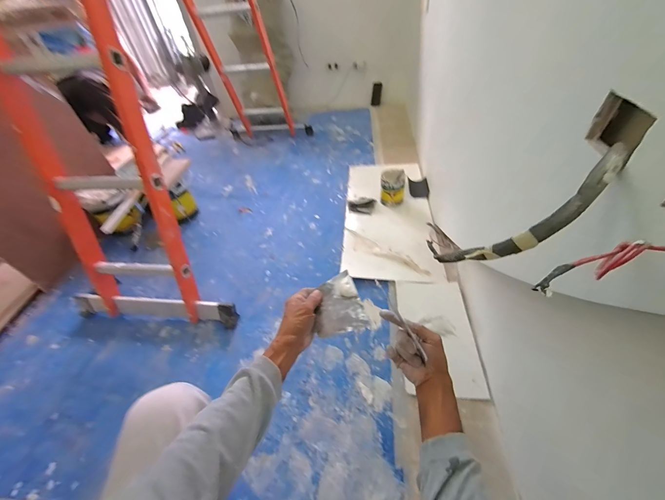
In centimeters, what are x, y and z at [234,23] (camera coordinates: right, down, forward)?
(-63.4, -146.6, 181.2)

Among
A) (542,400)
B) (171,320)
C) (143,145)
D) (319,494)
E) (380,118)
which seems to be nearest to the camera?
(542,400)

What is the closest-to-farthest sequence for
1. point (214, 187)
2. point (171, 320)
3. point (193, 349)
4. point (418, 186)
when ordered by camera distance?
1. point (193, 349)
2. point (171, 320)
3. point (418, 186)
4. point (214, 187)

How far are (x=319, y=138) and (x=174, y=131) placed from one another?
1.274 m

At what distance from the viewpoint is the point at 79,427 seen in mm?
748

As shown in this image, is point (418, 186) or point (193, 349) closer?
point (193, 349)

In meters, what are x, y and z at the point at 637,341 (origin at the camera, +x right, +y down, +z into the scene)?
(0.354, 0.106, 0.324)

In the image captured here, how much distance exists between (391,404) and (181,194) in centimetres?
120.0

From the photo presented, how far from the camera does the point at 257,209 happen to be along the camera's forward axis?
4.568 ft

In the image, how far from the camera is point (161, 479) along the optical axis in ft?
0.996

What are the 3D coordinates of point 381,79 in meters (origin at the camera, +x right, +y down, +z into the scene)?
(0.386, -1.351, 2.220)

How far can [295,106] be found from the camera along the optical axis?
243.1 centimetres

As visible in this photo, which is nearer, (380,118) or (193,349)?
(193,349)

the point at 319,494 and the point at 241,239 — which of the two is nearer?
the point at 319,494

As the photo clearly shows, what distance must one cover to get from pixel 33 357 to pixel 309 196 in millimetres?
1191

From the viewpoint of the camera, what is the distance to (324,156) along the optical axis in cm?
174.6

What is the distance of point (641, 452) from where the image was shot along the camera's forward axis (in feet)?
0.886

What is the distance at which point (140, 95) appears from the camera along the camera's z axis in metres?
2.102

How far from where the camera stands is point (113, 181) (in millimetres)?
779

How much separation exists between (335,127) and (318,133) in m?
0.162

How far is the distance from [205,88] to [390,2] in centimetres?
151.3

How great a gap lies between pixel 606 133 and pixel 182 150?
2357 mm

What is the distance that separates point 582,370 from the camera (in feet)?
1.238
